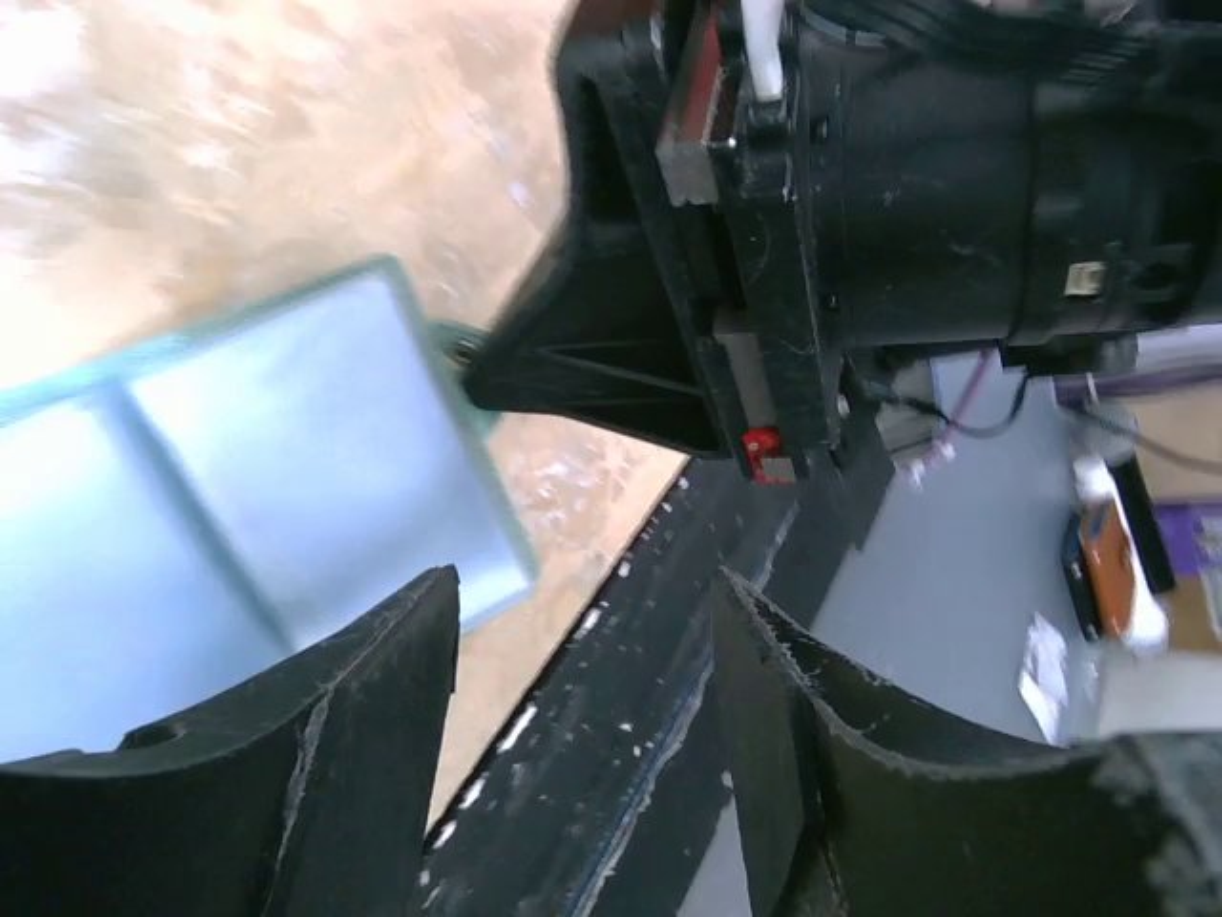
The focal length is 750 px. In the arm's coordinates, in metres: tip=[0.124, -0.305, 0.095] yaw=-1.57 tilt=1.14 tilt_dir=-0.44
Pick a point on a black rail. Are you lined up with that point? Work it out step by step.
Black rail: pixel (640, 688)
Going straight down, the gripper lands at: (384, 577)
Gap right in the picture ≈ 0.104 m
Gap up in the picture ≈ -0.043 m
Picture right, in the arm's axes = (cos(yaw), sin(yaw)) = (cos(-1.57), sin(-1.57)) = (0.001, -1.000)
Picture up, in the arm's axes = (-sin(yaw), cos(yaw)) = (1.000, 0.001)
Move = gap right · picture right + gap up · picture up = 0.104 · (0.001, -1.000) + (-0.043) · (1.000, 0.001) = (-0.043, -0.104) m
New position = tip + move = (0.124, -0.305) + (-0.043, -0.104) = (0.081, -0.409) m
Length of the move = √((-0.043)² + (-0.104)²) = 0.113 m
Lined up (within 0.02 m)? 0.113 ≥ 0.02, so no
